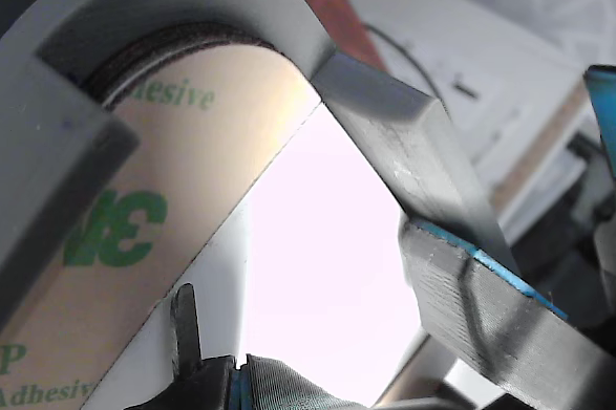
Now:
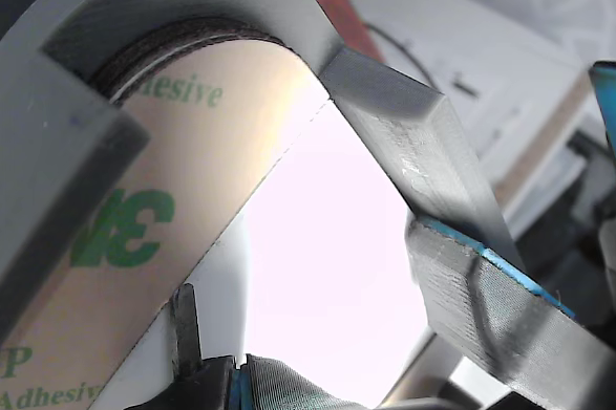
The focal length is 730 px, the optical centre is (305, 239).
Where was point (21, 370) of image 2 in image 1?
[15, 367]
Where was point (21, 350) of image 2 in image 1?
[15, 348]
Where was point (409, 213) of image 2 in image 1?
[403, 214]
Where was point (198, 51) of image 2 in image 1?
[190, 56]
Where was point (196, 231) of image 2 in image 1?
[189, 232]
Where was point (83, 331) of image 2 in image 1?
[77, 330]
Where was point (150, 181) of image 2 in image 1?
[143, 183]
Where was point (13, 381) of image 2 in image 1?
[7, 378]
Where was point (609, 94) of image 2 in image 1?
[604, 99]
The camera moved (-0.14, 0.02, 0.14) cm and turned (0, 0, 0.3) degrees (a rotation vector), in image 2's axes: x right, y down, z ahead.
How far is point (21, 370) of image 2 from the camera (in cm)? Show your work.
Match in image 1: (15, 367)
Lens distortion: too large to triangulate
Estimated depth ≈ 9.3 cm
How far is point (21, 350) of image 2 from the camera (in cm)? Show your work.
Match in image 1: (15, 348)
Lens distortion: too large to triangulate
Estimated depth ≈ 9.1 cm
